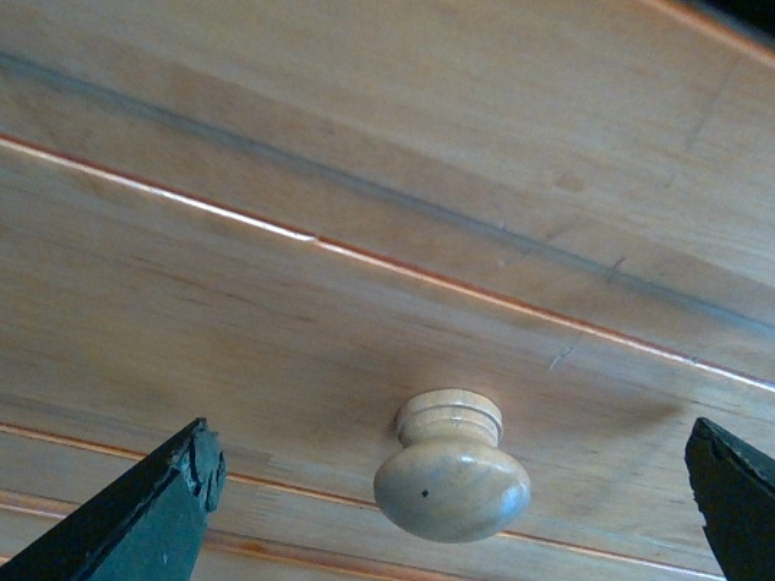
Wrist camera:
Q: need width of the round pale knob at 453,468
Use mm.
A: 22 mm.
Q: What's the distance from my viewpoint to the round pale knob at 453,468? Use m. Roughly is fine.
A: 0.09 m.
